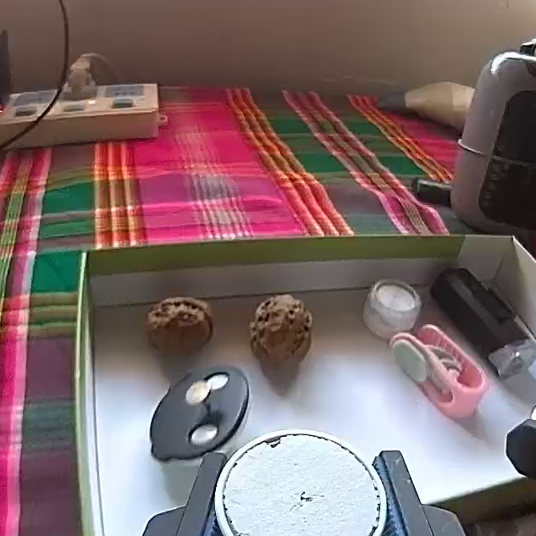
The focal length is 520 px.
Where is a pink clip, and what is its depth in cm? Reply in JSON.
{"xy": [441, 371], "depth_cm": 22.4}
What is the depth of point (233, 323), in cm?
24.9
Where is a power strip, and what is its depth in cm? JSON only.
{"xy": [18, 124], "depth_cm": 34.4}
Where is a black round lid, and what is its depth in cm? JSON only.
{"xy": [201, 411], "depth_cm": 18.5}
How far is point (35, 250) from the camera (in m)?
0.269
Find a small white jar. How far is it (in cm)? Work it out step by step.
Location: (392, 306)
Edge pixels: (364, 301), (417, 319)
Size in pixels = sqrt((417 - 364)^2 + (319 - 301)^2) = 56 px
Physical size: about 2.7 cm
Depth = focal length * physical size / size in pixels = 520 * 2.7 / 56 = 25.1 cm
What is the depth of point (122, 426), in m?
0.196
